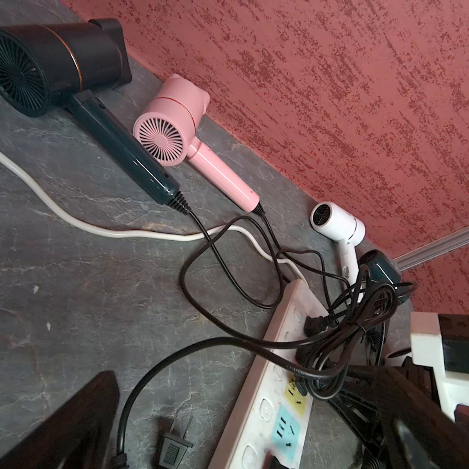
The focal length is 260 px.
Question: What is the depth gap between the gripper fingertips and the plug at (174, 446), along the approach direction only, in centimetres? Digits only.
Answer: 5.1

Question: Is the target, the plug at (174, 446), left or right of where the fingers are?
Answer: left

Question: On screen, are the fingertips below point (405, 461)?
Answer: no

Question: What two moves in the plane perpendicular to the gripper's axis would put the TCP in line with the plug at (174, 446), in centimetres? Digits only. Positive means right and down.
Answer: -5.6, 14.5

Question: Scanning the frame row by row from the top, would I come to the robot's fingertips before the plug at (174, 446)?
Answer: yes

